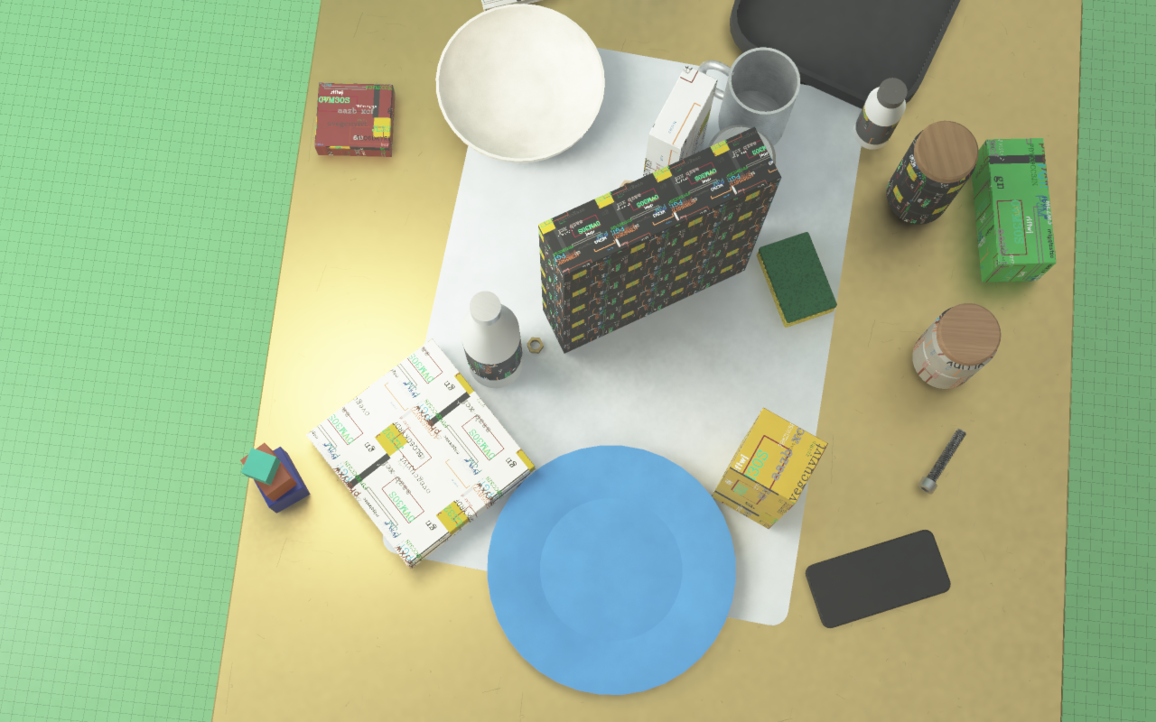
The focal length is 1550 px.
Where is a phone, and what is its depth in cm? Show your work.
Position in the image: (877, 578)
Edges: (814, 598), (941, 558)
Size in pixels = √((941 - 814)² + (598 - 558)²) = 133 px
Actual size ≈ 14.3 cm
Distance = focal length × actual size / size in pixels = 1550 × 14.3 / 133 = 166.7 cm
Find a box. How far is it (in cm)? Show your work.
Position in the image: (355, 119)
Edges: (316, 118), (393, 121)
Size in pixels = √((393 - 316)² + (121 - 118)²) = 77 px
Actual size ≈ 8.6 cm
Distance = focal length × actual size / size in pixels = 1550 × 8.6 / 77 = 173.1 cm
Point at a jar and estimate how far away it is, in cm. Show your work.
Position in the image: (956, 346)
Edges: (934, 320), (978, 370)
Size in pixels = √((978 - 934)² + (370 - 320)²) = 67 px
Actual size ≈ 6.8 cm
Distance = focal length × actual size / size in pixels = 1550 × 6.8 / 67 = 157.3 cm
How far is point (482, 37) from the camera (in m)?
1.75
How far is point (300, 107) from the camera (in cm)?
250.3
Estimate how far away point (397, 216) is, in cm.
173.4
